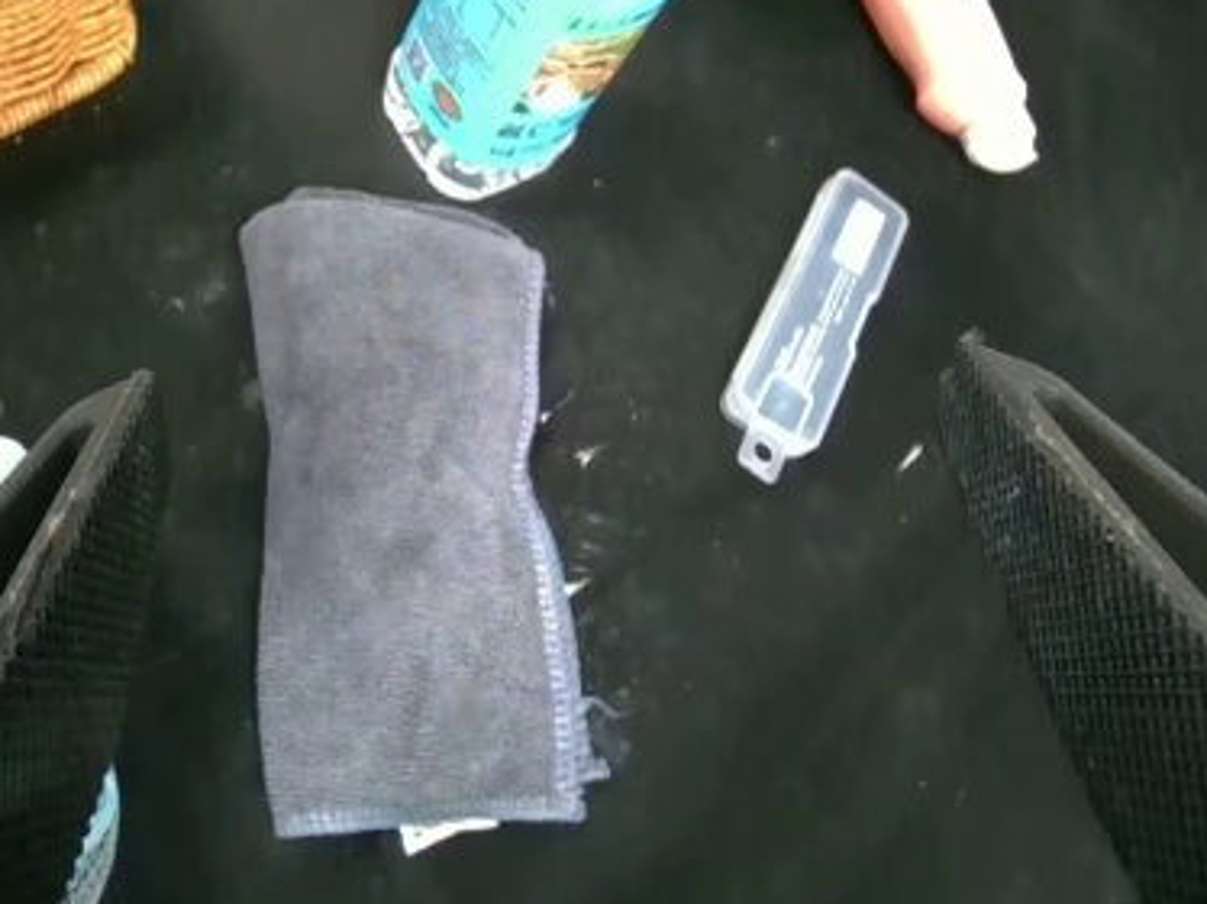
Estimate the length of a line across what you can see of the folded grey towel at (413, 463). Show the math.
Physical size ≈ 17.3 cm
Edges: (398, 202), (436, 824)
Apparent size = √((436 - 398)² + (824 - 202)²) = 623 px
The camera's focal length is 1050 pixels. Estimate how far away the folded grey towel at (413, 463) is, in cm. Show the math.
Depth = focal length · physical size / apparent size = 1050 · 17.3 / 623 = 29.2 cm
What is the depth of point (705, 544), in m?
0.344
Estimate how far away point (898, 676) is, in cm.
35.1
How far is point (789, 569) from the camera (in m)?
0.351
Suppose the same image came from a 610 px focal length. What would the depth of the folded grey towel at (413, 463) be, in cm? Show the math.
Depth = focal length · physical size / apparent size = 610 · 17.3 / 623 = 16.9 cm
